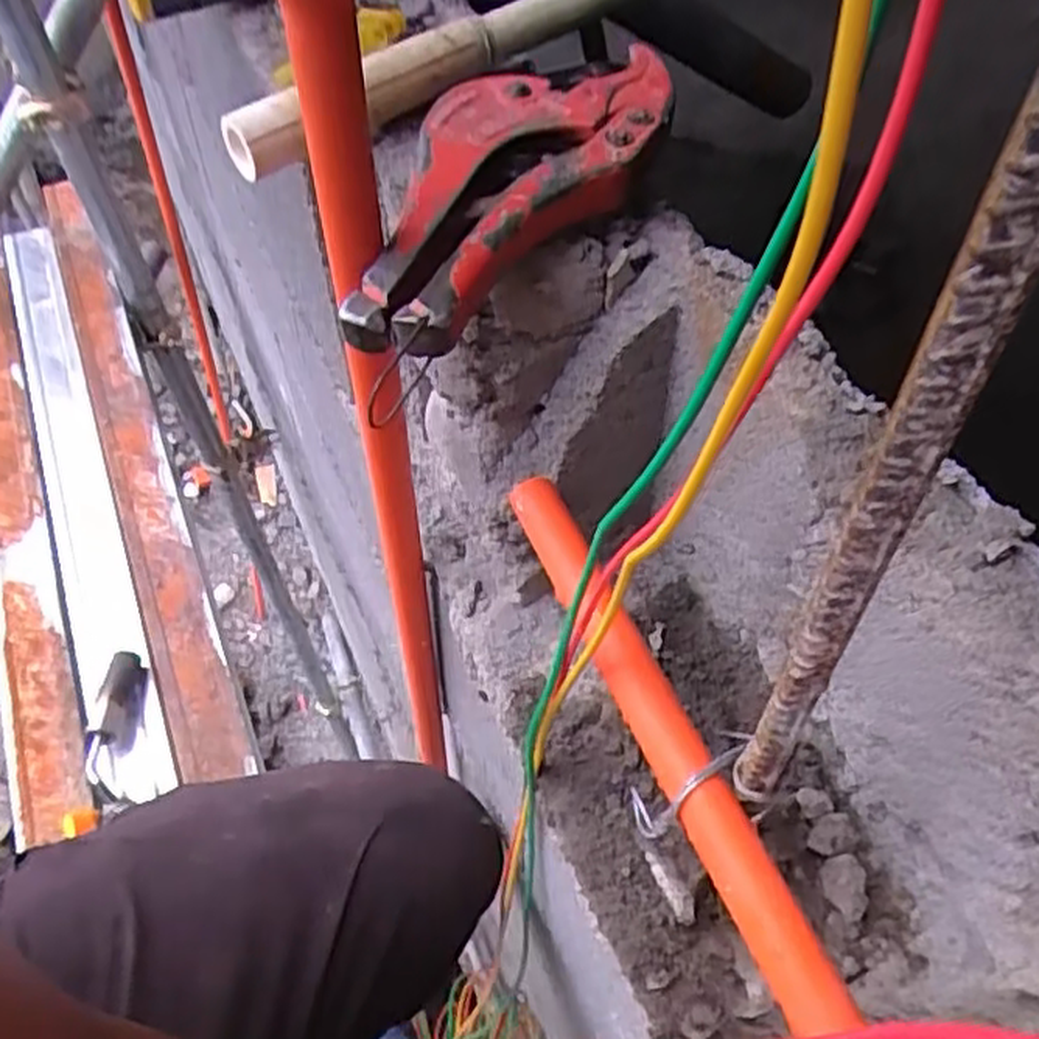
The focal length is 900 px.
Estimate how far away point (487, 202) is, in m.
0.33
